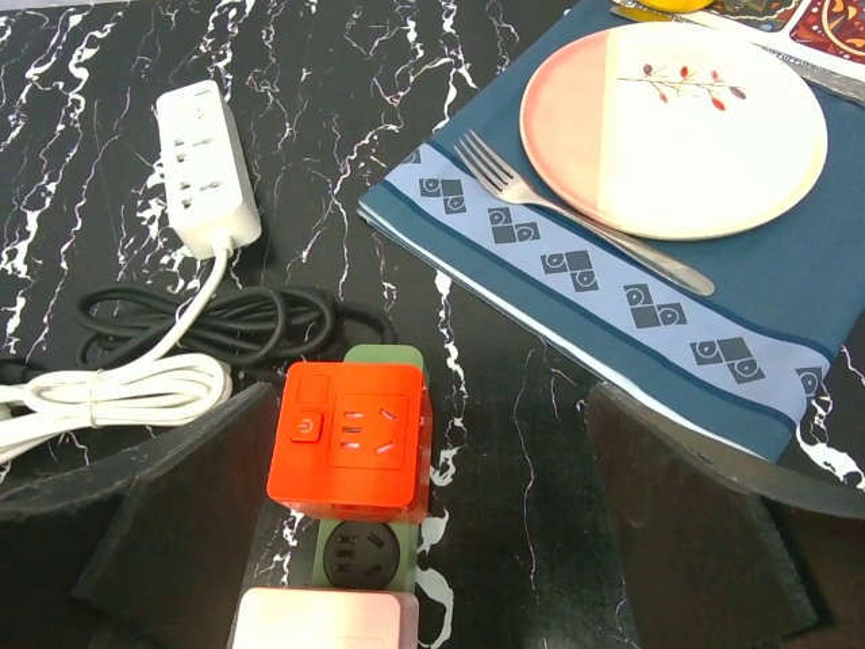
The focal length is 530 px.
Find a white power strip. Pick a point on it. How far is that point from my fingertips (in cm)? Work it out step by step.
Where the fingertips would meet: pixel (431, 399), depth ~ 14.9 cm
White power strip: pixel (208, 188), depth ~ 34.7 cm
Forward = object depth - fingertip depth = 34.7 - 14.9 = 19.8 cm
Right of the fingertips ~ -14.9 cm
Down from the fingertips ~ -11.3 cm
Straight-line distance = sqrt(forward**2 + right**2 + down**2) = sqrt(19.8**2 + (-14.9)**2 + (-11.3)**2) = 27.2 cm
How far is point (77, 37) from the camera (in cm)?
50.8
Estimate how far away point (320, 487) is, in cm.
20.7
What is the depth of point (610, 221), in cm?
34.8
